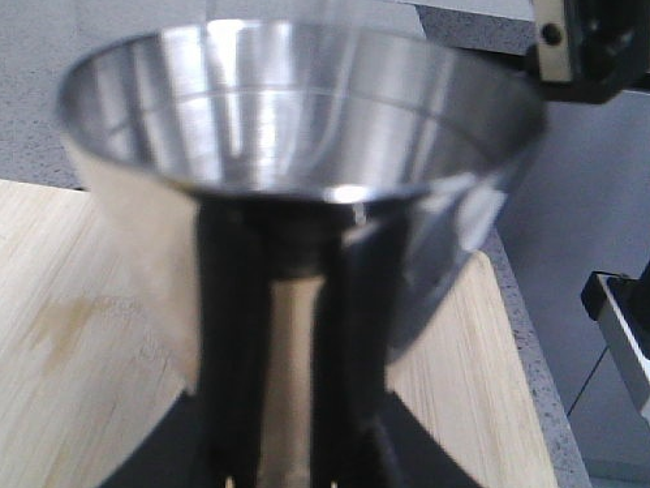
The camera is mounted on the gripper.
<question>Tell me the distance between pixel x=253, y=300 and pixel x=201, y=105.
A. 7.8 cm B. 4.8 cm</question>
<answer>A.</answer>
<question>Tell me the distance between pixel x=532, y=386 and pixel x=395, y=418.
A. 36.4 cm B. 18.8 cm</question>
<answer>B.</answer>
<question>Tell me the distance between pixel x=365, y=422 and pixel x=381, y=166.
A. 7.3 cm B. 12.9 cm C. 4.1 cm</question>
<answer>A.</answer>
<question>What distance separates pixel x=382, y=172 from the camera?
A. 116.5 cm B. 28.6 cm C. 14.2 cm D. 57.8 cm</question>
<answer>C.</answer>
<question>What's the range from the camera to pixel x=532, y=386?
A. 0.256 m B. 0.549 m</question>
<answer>A.</answer>
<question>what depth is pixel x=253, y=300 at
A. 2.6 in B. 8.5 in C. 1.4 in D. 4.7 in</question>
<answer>A.</answer>
